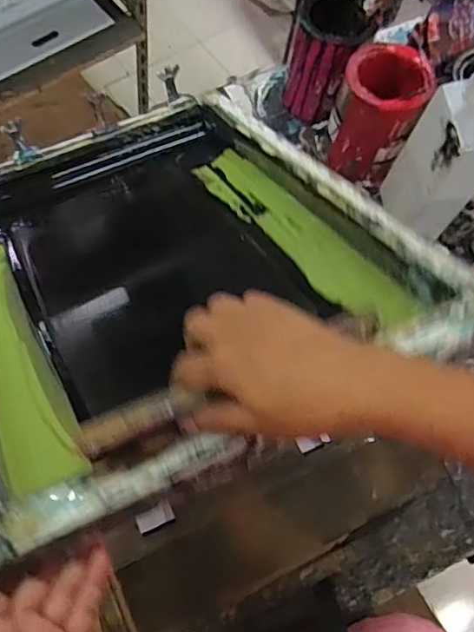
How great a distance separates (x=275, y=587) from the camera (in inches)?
24.02

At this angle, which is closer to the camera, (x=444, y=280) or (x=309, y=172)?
(x=444, y=280)

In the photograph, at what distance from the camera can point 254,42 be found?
219.1 cm

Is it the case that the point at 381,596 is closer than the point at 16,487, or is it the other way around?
the point at 16,487

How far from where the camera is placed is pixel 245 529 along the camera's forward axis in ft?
4.77

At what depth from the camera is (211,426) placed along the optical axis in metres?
0.38

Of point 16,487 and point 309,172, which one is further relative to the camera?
point 309,172

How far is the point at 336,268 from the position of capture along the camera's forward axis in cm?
57.5

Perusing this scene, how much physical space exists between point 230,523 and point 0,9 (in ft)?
4.88

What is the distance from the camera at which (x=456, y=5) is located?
759mm

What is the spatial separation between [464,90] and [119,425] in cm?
52.1

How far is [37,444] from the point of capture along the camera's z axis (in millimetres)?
452

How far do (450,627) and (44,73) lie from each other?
187.5 centimetres

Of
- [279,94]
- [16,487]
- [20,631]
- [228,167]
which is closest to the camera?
[20,631]

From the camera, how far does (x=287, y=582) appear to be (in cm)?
61.7

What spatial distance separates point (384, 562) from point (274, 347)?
0.42 meters

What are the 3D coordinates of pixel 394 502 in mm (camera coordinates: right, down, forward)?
(184, 221, 662)

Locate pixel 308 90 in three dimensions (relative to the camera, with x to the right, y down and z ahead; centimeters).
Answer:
(10.3, -33.2, 84.2)

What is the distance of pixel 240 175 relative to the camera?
72.5 cm

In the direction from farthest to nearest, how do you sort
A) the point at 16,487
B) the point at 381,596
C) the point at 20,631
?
the point at 381,596 → the point at 16,487 → the point at 20,631

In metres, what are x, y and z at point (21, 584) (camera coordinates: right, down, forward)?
(-0.152, 0.189, 0.366)

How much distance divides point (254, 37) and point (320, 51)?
1596 millimetres

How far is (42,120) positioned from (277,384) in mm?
1765
